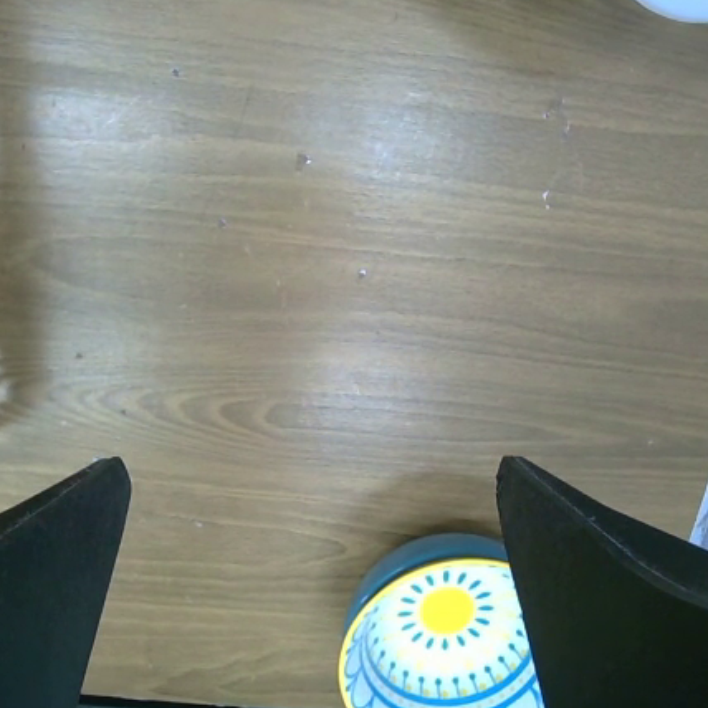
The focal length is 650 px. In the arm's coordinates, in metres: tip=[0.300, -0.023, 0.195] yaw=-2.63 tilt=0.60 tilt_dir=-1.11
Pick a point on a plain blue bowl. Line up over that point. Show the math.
Plain blue bowl: pixel (424, 551)
Going straight down, the gripper lands at: (310, 325)
Offset right in the picture ≈ 0.054 m
Offset up in the picture ≈ -0.106 m
Picture right, in the arm's axes = (cos(yaw), sin(yaw)) = (cos(-2.63), sin(-2.63)) = (-0.872, -0.490)
Picture up, in the arm's axes = (-sin(yaw), cos(yaw)) = (0.490, -0.872)
Move = offset right · picture right + offset up · picture up = 0.054 · (-0.872, -0.490) + (-0.106) · (0.490, -0.872) = (-0.099, 0.066) m
Target = tip + move = (0.300, -0.023) + (-0.099, 0.066) = (0.201, 0.043) m
Distance to move = √((-0.099)² + 0.066²) = 0.119 m
Lined up before the move (within 0.02 m)? 0.119 ≥ 0.02, so no
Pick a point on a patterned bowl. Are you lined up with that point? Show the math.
Patterned bowl: pixel (439, 687)
Going straight down, the gripper lands at: (310, 325)
Offset right in the picture ≈ 0.068 m
Offset up in the picture ≈ -0.203 m
Picture right, in the arm's axes = (cos(yaw), sin(yaw)) = (cos(-2.63), sin(-2.63)) = (-0.872, -0.490)
Picture up, in the arm's axes = (-sin(yaw), cos(yaw)) = (0.490, -0.872)
Move = offset right · picture right + offset up · picture up = 0.068 · (-0.872, -0.490) + (-0.203) · (0.490, -0.872) = (-0.159, 0.144) m
Target = tip + move = (0.300, -0.023) + (-0.159, 0.144) = (0.141, 0.121) m
Distance to move = √((-0.159)² + 0.144²) = 0.215 m
Lined up (within 0.02 m)? 0.215 ≥ 0.02, so no
